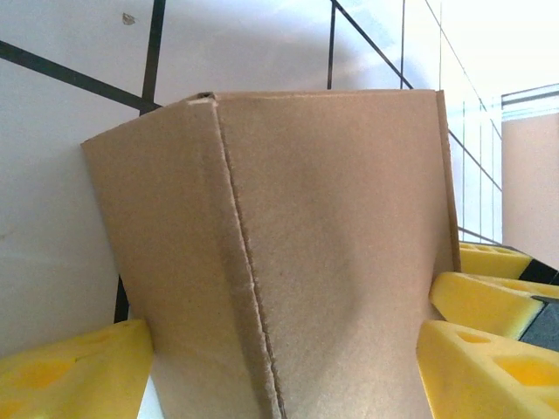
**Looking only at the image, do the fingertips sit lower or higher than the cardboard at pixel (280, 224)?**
lower

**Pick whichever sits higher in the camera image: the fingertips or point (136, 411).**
the fingertips

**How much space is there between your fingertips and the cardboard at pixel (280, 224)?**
4 cm

